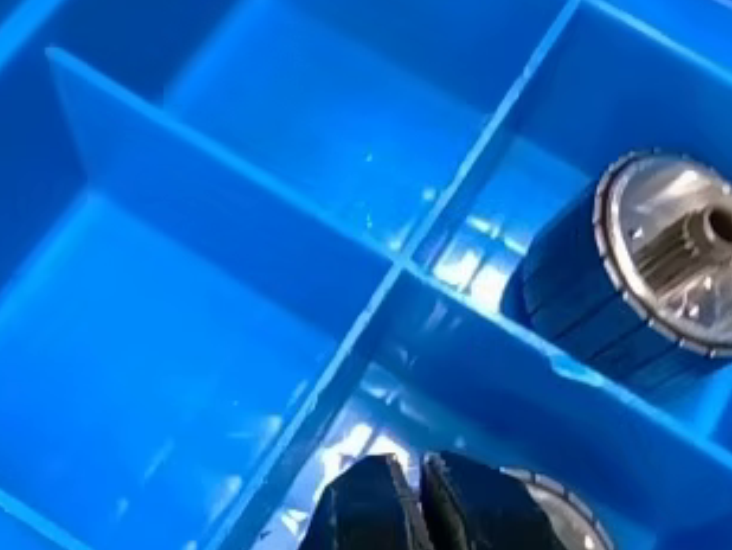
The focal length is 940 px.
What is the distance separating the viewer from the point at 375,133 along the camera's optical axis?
0.170m

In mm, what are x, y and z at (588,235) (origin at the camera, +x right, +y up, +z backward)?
(32, 5, -140)

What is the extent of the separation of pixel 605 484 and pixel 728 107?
0.059m

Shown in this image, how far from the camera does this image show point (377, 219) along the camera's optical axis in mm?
164

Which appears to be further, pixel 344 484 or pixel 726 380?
pixel 726 380

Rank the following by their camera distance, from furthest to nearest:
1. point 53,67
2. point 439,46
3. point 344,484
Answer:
point 439,46 > point 53,67 > point 344,484

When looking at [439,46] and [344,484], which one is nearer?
[344,484]

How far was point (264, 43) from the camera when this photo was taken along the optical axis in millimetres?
174

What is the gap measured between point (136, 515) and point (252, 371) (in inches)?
1.16

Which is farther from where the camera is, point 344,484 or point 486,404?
point 486,404

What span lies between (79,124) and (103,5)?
17 mm

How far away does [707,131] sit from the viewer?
0.150m

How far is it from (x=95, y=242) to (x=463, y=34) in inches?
2.74

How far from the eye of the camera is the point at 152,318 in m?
0.150

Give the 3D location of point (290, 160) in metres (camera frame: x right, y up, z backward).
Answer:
(-0.013, 0.019, -0.165)

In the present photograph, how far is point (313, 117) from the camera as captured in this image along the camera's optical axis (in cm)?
16.9

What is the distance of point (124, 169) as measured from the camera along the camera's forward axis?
0.144 meters

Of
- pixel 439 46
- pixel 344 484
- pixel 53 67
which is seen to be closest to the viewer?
pixel 344 484

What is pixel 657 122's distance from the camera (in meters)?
0.154

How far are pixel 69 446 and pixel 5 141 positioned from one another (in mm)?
47

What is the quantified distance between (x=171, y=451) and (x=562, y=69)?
0.086 m

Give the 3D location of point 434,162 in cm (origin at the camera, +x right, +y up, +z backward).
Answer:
(1.2, 1.9, -17.0)

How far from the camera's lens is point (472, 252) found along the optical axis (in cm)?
16.4
